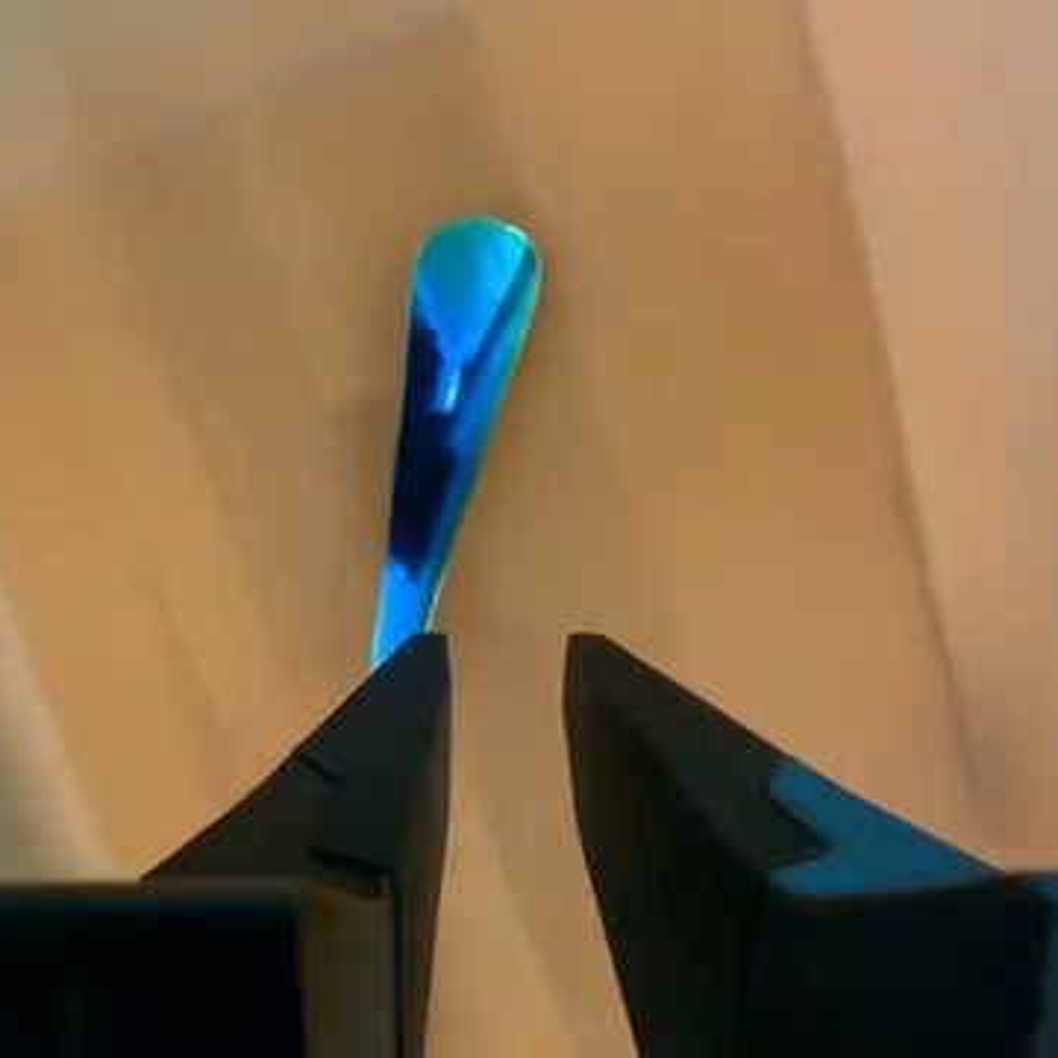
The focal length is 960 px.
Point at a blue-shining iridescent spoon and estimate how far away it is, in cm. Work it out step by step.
Pixel: (456, 398)
Edges: (442, 584), (483, 219)
Apparent size = sqrt((483 - 442)^2 + (584 - 219)^2) = 367 px
True size ≈ 6.0 cm
Distance from the camera = focal length * true size / apparent size = 960 * 6.0 / 367 = 15.7 cm
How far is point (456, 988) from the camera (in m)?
0.18
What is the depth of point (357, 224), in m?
0.15
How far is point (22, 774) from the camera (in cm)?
19.5
